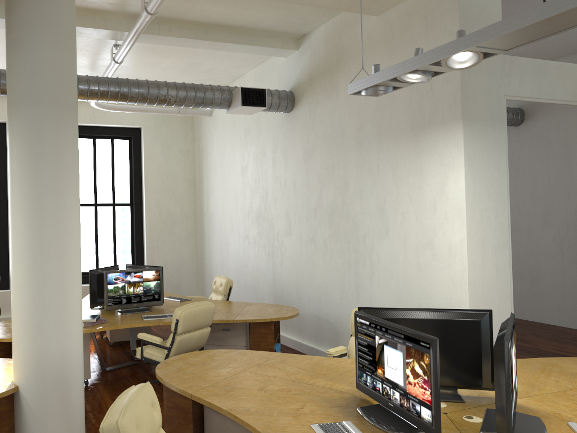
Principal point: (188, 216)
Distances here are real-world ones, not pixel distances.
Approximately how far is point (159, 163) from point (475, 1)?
7025 millimetres

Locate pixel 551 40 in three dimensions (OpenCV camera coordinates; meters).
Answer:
(5.39, -2.60, 7.41)

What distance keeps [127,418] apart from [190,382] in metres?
1.31

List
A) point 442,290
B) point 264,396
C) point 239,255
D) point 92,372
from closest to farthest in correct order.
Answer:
1. point 264,396
2. point 442,290
3. point 92,372
4. point 239,255

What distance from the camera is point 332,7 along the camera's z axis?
533 centimetres

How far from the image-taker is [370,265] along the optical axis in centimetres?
578

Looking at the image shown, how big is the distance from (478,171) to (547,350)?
3.87 m

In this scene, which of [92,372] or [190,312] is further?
[92,372]

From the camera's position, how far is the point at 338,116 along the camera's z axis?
6.28 m

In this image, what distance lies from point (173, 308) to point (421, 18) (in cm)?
442

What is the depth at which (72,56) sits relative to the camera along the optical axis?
3766 mm

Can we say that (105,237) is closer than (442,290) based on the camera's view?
No

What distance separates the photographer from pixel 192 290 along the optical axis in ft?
36.1

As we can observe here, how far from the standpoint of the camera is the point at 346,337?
621cm

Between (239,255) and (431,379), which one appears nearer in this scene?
(431,379)

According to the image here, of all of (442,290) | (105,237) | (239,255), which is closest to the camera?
(442,290)

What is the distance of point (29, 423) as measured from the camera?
11.7ft

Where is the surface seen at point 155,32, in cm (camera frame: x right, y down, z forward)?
(-43, -235, 639)

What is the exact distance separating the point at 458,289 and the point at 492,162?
1234 millimetres

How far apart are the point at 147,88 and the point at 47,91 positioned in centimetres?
301

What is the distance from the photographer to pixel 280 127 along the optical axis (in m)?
7.61

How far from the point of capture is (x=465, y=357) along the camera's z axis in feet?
10.3

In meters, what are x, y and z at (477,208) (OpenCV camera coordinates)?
(2.67, -0.07, 4.62)
